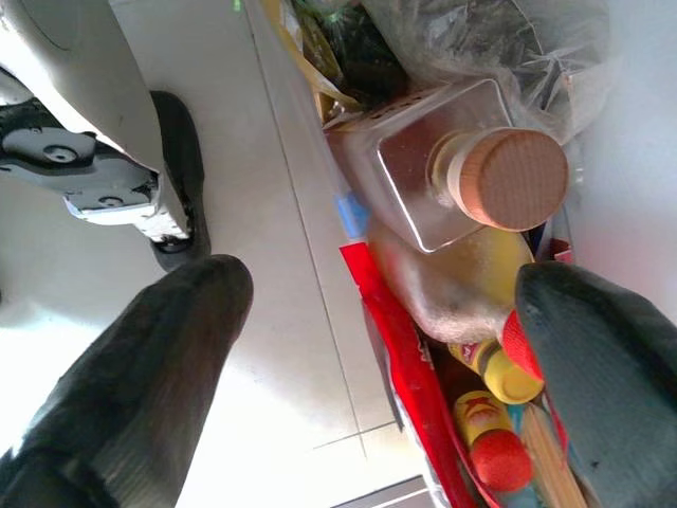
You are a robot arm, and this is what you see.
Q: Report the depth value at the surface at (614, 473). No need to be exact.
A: approx. 70 mm
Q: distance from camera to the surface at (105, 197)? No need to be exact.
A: approx. 257 mm
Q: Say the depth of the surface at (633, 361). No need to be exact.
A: approx. 64 mm
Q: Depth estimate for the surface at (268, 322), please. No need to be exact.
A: approx. 592 mm
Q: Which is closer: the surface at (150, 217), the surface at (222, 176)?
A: the surface at (150, 217)
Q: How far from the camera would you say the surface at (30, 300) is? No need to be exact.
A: approx. 545 mm
